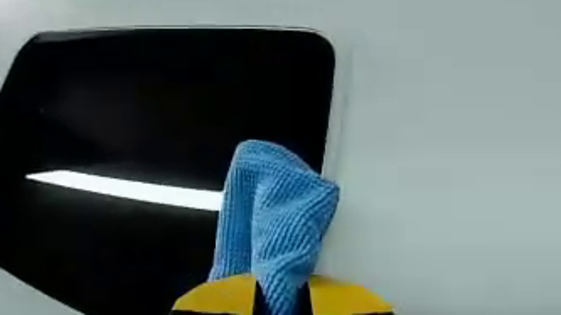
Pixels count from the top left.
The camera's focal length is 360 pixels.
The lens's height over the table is 5.9 inches.
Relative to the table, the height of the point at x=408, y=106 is 0.0 inches.
